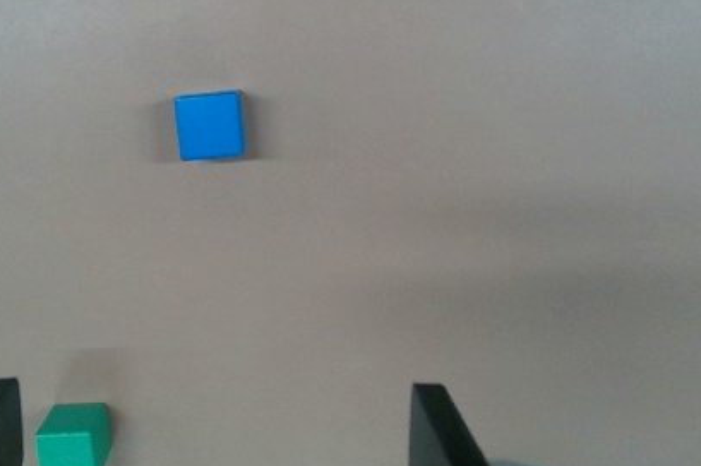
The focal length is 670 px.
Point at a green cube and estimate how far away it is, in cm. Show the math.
Location: (71, 444)
Edges: (36, 444), (110, 444)
Apparent size = 110 - 36 = 74 px
Real size ≈ 6.4 cm
Distance from the camera = focal length * real size / apparent size = 670 * 6.4 / 74 = 57.9 cm
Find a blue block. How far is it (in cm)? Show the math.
Location: (208, 124)
Edges: (174, 129), (244, 123)
Apparent size = sqrt((244 - 174)^2 + (129 - 123)^2) = 70 px
Real size ≈ 5.5 cm
Distance from the camera = focal length * real size / apparent size = 670 * 5.5 / 70 = 52.6 cm
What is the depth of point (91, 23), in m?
0.553
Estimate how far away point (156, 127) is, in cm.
56.7
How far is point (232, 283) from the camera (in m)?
0.588
